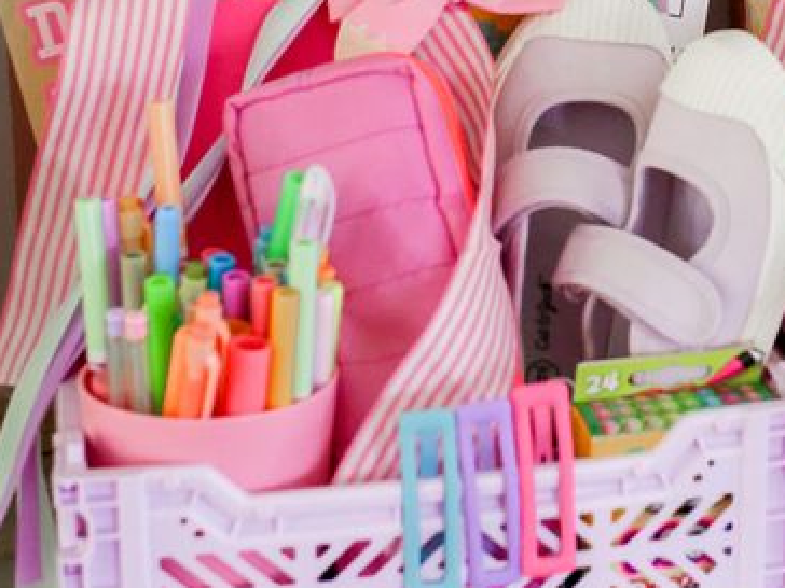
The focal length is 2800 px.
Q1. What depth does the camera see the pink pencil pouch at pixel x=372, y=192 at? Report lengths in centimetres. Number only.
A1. 100.2

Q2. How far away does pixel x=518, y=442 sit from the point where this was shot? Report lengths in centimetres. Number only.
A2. 94.0

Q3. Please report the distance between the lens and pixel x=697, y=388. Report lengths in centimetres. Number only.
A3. 99.6

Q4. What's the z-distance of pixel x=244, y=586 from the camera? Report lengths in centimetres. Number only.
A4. 94.1

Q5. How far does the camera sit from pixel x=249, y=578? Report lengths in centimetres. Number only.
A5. 93.4

